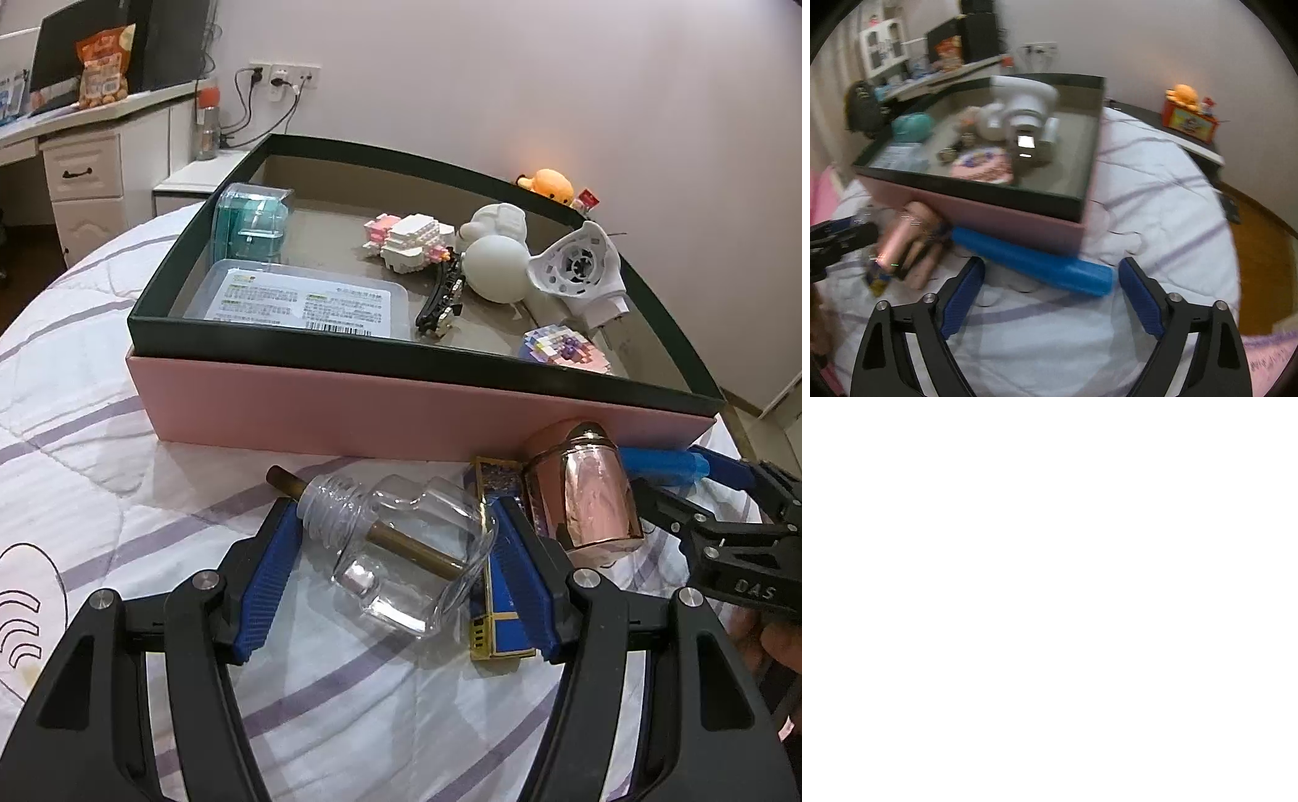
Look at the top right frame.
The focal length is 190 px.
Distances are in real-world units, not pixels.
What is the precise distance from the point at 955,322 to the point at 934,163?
187 mm

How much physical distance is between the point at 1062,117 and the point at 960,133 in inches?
5.39

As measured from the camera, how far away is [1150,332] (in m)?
0.061

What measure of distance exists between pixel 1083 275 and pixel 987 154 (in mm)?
118

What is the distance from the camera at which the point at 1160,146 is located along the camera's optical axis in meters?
0.188

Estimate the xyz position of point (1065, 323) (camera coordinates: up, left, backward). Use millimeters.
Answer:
(-65, -9, -93)

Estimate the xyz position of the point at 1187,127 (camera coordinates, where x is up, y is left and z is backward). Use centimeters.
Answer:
(46.5, -77.5, -78.6)

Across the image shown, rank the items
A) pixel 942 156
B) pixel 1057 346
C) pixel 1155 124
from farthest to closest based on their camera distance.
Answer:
pixel 1155 124 → pixel 942 156 → pixel 1057 346

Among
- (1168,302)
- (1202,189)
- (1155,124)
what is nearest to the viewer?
(1168,302)

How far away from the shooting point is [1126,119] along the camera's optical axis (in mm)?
234

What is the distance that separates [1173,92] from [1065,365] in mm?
1204

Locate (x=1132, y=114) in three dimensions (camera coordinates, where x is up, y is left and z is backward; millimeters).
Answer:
(551, -473, -920)

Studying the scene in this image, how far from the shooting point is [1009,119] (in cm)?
12.5

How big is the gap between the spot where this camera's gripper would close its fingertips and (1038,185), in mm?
63

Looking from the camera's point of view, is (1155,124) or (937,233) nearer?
(937,233)

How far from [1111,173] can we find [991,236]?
0.381 feet

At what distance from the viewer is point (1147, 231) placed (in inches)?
4.91

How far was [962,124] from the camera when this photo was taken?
19.5cm

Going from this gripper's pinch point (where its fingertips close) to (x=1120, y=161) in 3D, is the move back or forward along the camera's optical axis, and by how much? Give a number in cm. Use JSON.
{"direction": "forward", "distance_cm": 4.3}

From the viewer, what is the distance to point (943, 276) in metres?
0.112

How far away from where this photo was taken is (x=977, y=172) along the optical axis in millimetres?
129

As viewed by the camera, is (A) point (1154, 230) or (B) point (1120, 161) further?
(B) point (1120, 161)

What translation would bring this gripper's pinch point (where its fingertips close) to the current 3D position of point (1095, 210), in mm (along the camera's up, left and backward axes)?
(36, -33, -11)

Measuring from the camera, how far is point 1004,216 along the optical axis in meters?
0.093

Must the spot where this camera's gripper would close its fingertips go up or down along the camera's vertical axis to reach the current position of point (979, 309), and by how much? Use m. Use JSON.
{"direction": "down", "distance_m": 0.025}

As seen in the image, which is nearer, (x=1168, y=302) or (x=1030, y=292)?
(x=1168, y=302)

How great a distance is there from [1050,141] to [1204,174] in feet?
3.562
